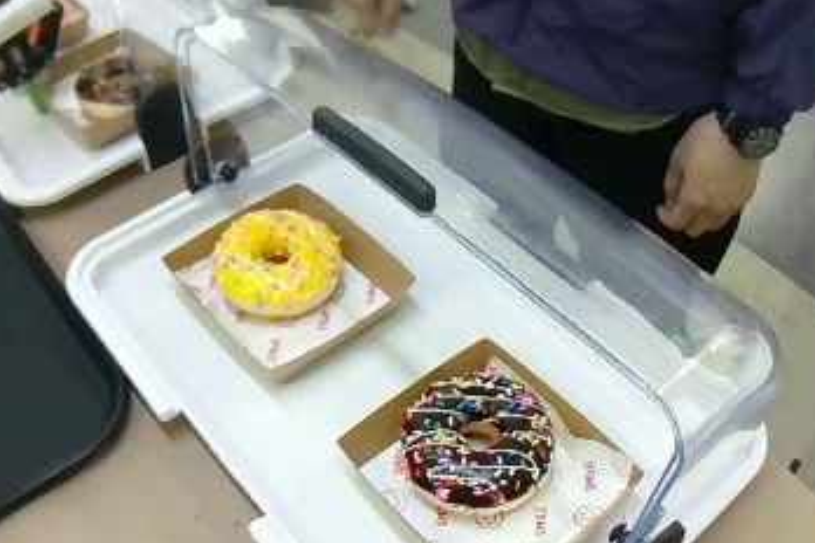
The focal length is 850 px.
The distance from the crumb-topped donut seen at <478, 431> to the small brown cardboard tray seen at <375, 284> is 0.161 metres.
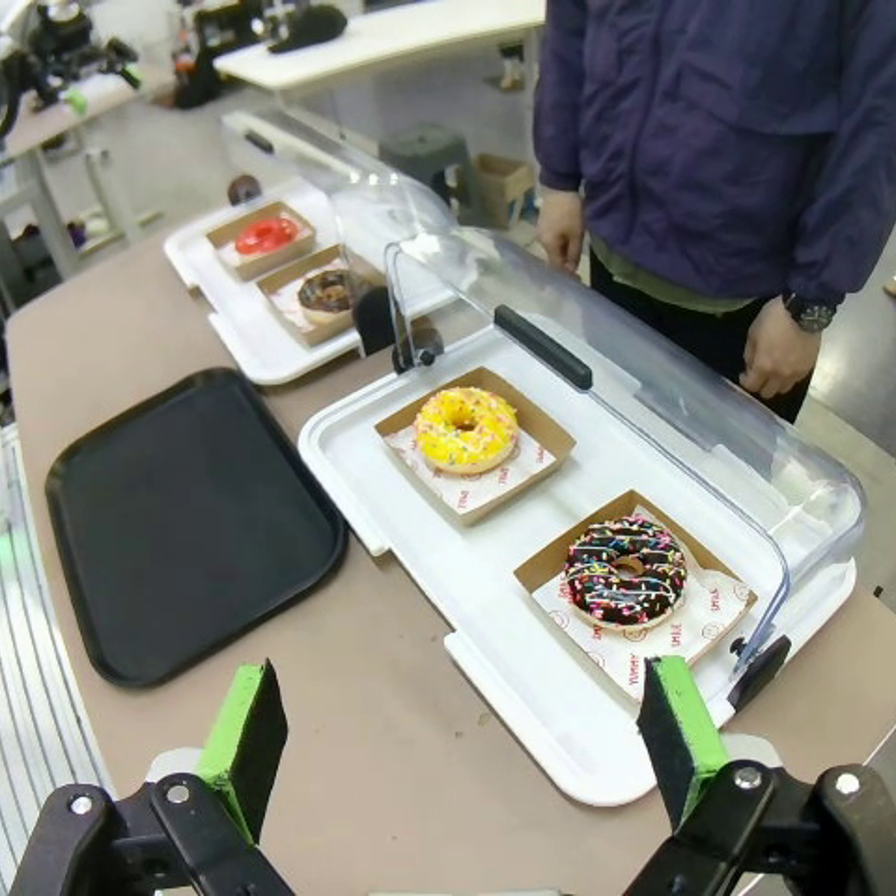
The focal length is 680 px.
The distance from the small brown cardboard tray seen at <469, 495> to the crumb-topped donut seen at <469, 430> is 0.064 metres.
